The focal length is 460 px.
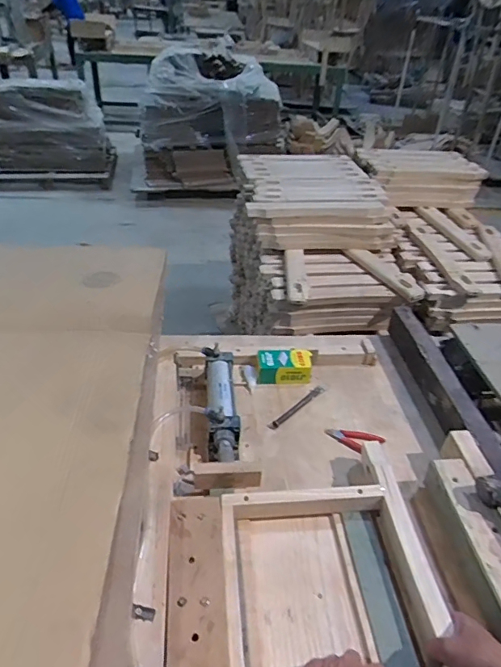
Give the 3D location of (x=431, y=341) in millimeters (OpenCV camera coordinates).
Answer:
(420, 20, 1071)

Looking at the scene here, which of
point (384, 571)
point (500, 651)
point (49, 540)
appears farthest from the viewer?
point (384, 571)

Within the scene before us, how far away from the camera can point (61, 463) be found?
702 millimetres

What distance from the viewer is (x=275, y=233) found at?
1.613 meters

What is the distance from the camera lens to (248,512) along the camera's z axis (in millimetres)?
778

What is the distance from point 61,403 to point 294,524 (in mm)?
437

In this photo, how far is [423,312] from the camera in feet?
4.970

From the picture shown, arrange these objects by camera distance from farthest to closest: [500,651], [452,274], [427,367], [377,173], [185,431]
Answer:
[377,173], [452,274], [427,367], [185,431], [500,651]

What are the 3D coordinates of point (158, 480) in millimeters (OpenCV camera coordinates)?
(-149, 238, 750)

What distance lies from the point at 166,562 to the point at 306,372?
52.4 centimetres

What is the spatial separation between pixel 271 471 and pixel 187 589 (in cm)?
29.4

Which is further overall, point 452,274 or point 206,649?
point 452,274

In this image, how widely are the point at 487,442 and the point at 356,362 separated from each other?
34.9 centimetres

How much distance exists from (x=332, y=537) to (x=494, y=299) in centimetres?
104.7

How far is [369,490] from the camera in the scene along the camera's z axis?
0.768 metres

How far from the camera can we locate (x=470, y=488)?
2.516 feet

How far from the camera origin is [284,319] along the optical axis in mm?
1514

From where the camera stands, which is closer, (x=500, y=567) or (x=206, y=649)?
(x=206, y=649)

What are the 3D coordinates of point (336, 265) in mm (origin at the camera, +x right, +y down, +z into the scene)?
(298, -236, 1595)

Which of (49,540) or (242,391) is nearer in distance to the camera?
(49,540)

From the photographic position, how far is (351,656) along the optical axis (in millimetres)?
580

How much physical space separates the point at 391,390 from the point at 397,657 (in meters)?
0.552

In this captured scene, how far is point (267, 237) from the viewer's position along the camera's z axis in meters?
1.622
